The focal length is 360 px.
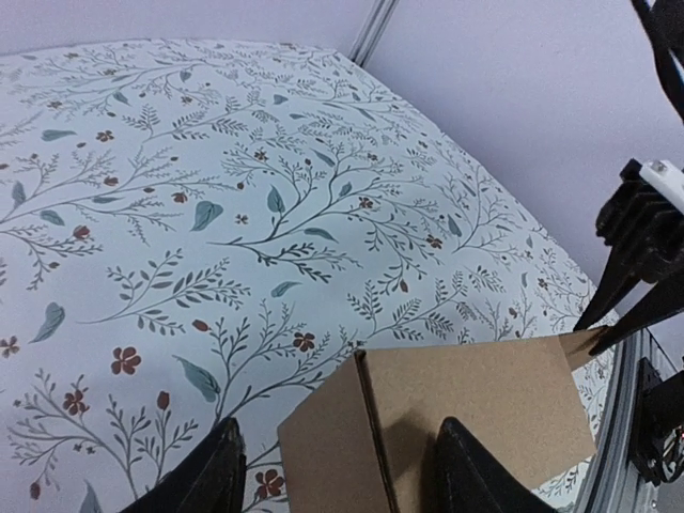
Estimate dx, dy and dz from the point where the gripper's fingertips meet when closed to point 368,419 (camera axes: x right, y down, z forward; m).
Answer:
(0.007, -0.007, -0.002)

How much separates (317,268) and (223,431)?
0.18m

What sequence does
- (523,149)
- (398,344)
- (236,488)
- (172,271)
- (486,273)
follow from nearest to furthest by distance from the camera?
(236,488) → (172,271) → (398,344) → (486,273) → (523,149)

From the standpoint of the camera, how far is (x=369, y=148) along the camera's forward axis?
16.26 inches

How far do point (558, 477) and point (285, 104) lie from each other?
0.47 metres

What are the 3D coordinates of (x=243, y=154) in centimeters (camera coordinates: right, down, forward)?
(-8.6, -8.6, 31.1)

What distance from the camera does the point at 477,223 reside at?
403 millimetres

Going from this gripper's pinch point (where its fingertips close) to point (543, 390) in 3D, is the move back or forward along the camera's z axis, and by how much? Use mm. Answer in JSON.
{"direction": "forward", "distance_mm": 34}

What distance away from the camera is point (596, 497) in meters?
0.21

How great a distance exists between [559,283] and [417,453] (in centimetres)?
40.7

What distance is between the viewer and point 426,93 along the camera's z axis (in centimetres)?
63.1

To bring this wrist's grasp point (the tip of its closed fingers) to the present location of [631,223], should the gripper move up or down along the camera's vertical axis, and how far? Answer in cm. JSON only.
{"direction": "up", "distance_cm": 6.2}

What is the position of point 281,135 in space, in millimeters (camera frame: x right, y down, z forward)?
(-59, -118, 356)

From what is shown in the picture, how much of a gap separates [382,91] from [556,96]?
29.1 centimetres

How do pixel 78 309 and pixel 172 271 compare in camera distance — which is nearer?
pixel 78 309

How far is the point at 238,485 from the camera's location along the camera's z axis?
8.5 centimetres

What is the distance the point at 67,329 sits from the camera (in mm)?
155

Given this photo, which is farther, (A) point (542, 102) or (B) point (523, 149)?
(B) point (523, 149)

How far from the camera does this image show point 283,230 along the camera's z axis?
10.61 inches

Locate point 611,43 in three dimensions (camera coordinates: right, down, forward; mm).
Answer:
(406, -309, 376)

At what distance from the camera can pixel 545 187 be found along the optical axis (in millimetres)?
523

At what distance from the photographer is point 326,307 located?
0.24m

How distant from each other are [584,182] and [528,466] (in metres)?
0.52

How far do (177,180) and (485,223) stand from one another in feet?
1.11

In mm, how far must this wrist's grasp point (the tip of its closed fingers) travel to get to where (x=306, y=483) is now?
56

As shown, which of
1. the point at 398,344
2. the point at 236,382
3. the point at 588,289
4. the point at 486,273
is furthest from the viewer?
the point at 588,289

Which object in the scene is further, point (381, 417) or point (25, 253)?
point (25, 253)
